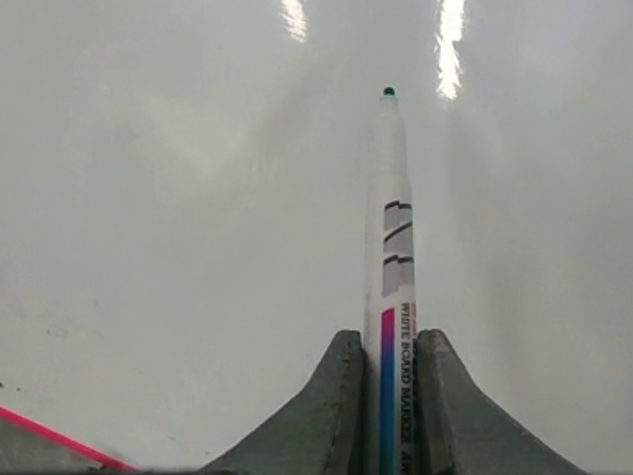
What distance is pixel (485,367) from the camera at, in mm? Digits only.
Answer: 265
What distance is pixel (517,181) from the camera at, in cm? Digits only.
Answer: 23.4
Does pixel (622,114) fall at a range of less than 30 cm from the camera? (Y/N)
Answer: Y.
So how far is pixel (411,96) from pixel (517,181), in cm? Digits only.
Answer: 4.5
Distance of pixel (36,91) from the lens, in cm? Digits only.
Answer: 27.9
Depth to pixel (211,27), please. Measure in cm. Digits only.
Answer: 24.8
